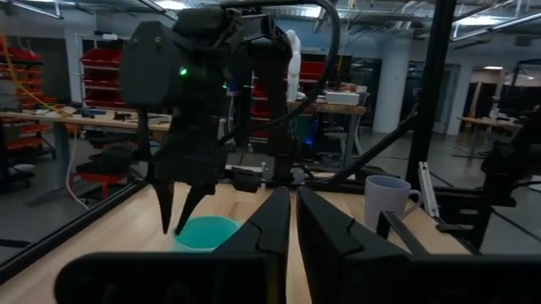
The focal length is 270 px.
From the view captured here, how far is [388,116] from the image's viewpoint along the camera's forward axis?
4821 millimetres

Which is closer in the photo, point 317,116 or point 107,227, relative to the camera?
point 107,227

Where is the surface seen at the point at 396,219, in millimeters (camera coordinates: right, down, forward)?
(100, 52, 219)

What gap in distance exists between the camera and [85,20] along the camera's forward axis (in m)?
4.626

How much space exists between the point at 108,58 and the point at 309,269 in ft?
15.539

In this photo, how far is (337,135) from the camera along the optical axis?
108.42 inches

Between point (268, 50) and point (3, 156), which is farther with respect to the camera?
point (3, 156)

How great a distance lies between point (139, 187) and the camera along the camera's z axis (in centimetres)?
68.9

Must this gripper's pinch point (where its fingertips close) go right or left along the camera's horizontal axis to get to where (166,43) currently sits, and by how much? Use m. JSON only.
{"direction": "left", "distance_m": 0.105}

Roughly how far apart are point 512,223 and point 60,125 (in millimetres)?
4257

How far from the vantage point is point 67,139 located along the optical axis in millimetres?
2599

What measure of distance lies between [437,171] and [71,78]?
5.834 m

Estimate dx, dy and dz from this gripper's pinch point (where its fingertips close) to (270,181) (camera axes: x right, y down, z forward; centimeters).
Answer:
(-1.7, 5.8, 66.3)

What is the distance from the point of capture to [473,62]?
4.555m

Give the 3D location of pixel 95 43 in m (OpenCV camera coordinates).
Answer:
(-2.748, -1.723, 4.196)

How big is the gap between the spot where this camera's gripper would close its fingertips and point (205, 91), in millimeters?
223

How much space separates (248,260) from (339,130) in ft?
9.257

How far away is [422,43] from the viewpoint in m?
4.685

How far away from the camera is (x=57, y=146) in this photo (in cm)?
256.1

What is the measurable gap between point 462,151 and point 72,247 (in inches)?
201.57

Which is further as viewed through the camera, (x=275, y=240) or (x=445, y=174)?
(x=445, y=174)

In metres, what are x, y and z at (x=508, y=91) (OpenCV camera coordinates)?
(3.640, -0.970, 4.171)

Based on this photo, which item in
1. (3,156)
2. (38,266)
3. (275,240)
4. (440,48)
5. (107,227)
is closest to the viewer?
(275,240)

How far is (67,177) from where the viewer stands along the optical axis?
8.268 feet

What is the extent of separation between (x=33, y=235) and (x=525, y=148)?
2.616m

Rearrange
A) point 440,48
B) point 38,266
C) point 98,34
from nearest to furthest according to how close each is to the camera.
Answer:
point 38,266, point 440,48, point 98,34

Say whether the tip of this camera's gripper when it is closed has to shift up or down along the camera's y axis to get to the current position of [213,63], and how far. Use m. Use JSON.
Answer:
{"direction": "up", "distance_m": 0.119}
